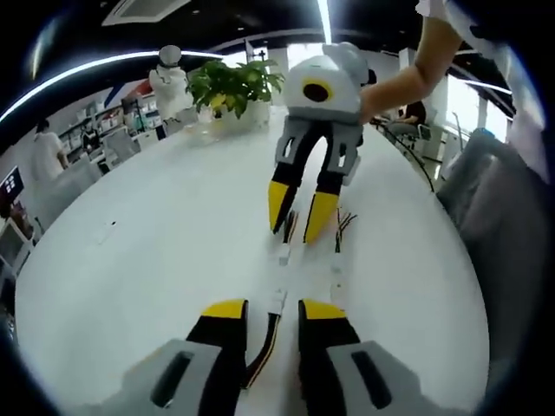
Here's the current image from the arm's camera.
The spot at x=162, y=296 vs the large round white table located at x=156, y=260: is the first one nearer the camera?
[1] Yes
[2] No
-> [1]
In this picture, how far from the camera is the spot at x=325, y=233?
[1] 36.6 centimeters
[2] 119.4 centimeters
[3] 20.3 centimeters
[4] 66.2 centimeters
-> [3]
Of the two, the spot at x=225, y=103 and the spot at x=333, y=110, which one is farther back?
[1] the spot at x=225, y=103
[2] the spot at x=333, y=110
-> [1]
